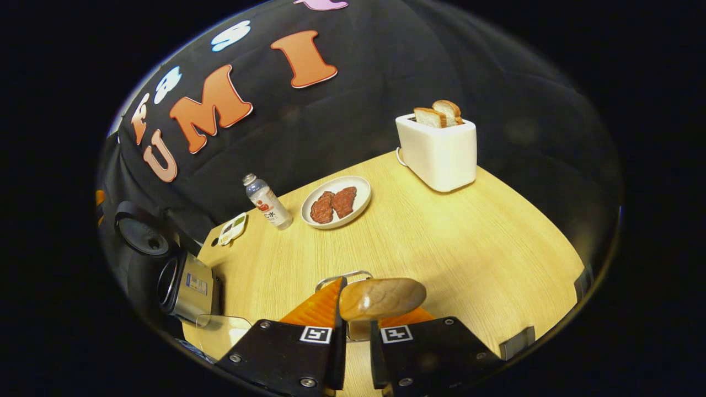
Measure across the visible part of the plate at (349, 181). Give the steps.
True size ≈ 20.6 cm
Edge pixels: (302, 219), (369, 186)
Size in pixels = sqrt((369 - 302)^2 + (219 - 186)^2) = 75 px
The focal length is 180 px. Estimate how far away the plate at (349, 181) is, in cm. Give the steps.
Distance from the camera = focal length * true size / size in pixels = 180 * 20.6 / 75 = 49.4 cm
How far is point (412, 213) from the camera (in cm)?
35.1
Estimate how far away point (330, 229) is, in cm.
40.8
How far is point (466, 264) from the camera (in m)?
0.21
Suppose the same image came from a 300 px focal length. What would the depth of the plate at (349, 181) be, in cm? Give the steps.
Distance from the camera = focal length * true size / size in pixels = 300 * 20.6 / 75 = 82.4 cm
